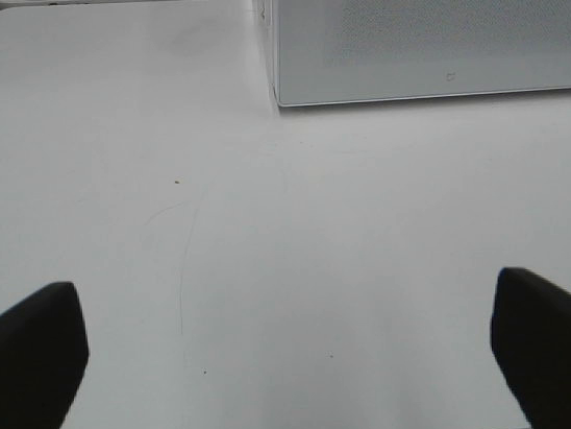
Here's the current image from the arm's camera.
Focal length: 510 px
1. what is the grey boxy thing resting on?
a pale flat surface
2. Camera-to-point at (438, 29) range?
18.5 inches
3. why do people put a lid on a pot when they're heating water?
it keeps the heat in so the water boils faster.
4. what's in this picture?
a scuffed, pale flat surface with the lower part of a grey boxy object at the top and two dark gripper fingertips at the bottom corners.
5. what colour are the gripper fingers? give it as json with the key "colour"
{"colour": "black"}
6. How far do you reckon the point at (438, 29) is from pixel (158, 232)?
12.3 inches
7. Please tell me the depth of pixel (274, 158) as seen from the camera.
19.6 inches
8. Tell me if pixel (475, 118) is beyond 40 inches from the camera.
no
